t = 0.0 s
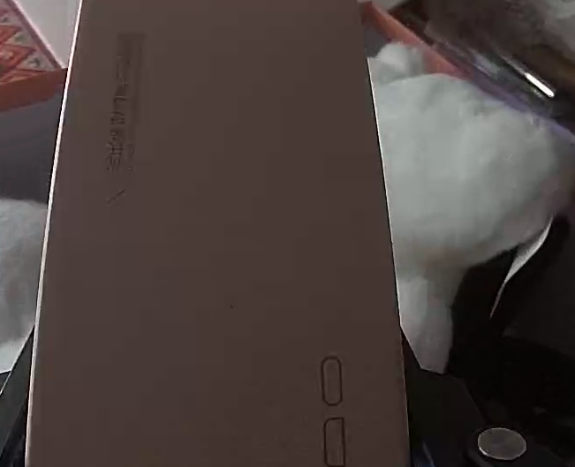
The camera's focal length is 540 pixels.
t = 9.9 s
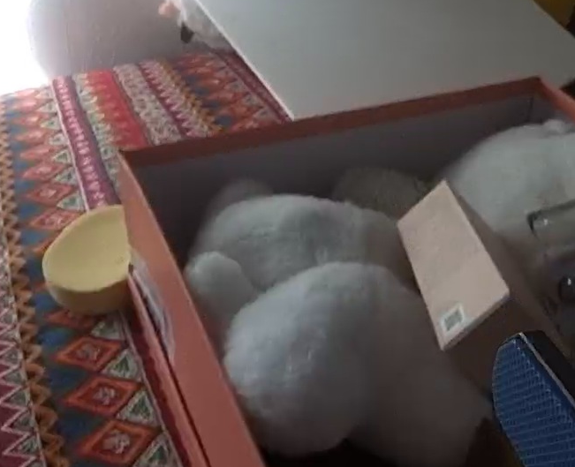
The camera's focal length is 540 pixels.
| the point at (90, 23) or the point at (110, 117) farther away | point at (90, 23) |
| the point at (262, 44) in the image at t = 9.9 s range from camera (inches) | 19 |
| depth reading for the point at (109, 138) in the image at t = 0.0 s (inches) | 4 |
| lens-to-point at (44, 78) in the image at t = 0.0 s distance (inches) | 10 |
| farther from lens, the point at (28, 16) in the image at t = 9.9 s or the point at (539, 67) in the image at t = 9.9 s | point at (28, 16) in the image at t = 9.9 s |
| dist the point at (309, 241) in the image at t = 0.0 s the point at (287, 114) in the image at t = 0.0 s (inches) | 1 |
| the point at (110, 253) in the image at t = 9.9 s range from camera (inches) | 15 |
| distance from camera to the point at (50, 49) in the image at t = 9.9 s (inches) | 25 |
